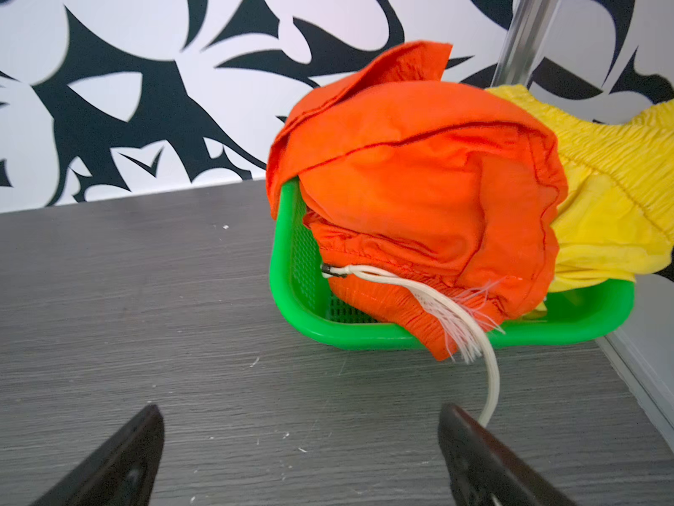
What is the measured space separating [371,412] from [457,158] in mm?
213

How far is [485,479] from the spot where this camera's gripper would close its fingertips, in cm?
5.3

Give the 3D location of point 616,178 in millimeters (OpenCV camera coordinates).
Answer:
(206, -52, 241)

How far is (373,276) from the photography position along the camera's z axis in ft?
0.759

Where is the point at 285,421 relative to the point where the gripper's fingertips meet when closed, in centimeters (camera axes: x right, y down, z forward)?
(-3.5, 9.3, 16.0)

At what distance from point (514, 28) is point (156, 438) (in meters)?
0.569

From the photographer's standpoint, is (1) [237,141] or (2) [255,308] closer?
(2) [255,308]

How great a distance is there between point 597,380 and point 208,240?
0.451 m

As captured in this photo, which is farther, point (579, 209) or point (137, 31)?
point (137, 31)

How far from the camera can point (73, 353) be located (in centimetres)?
29.4

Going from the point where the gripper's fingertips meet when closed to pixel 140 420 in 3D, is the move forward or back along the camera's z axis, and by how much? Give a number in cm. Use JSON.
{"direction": "back", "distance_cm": 1.8}

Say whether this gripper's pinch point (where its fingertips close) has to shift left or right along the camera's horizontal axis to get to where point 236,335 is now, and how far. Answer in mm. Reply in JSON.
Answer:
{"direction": "left", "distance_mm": 101}

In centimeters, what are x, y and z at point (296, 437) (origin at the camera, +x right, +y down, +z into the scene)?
(-3.7, 15.2, 24.5)

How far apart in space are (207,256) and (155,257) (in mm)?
81

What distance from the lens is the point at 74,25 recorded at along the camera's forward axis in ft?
1.124

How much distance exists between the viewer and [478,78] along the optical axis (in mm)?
469

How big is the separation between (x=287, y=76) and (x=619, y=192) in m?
0.401

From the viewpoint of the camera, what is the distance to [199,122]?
1.478ft

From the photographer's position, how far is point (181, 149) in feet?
1.558

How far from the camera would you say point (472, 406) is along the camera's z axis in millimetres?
261

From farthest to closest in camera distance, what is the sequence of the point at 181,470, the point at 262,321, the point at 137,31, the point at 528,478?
1. the point at 137,31
2. the point at 262,321
3. the point at 181,470
4. the point at 528,478

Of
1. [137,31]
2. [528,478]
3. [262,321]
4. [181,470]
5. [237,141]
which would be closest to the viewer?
[528,478]

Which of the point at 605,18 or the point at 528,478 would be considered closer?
the point at 528,478

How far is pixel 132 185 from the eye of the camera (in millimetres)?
506

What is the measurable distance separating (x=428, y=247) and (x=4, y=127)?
2.210ft

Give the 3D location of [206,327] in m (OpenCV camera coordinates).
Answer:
(-0.153, 0.081, 0.312)

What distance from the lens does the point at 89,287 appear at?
353 millimetres
